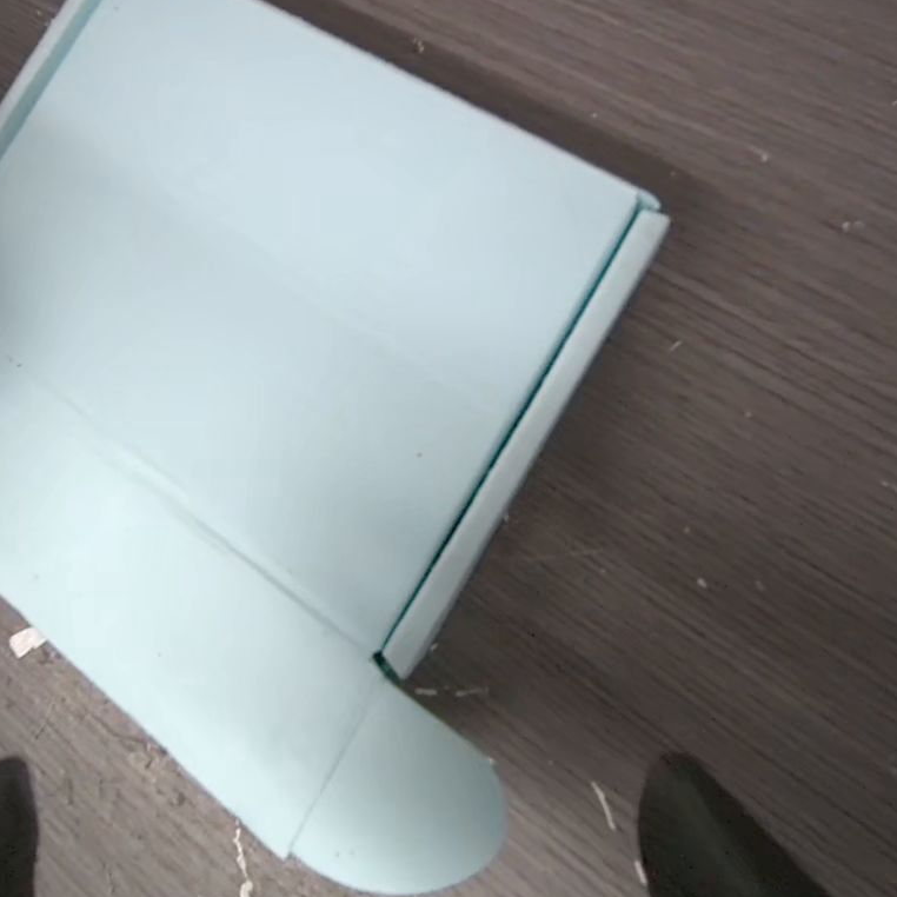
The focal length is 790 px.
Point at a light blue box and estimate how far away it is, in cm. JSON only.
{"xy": [266, 290], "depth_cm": 17.4}
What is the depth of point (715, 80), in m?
0.201
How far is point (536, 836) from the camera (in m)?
0.176
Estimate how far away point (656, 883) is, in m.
0.091
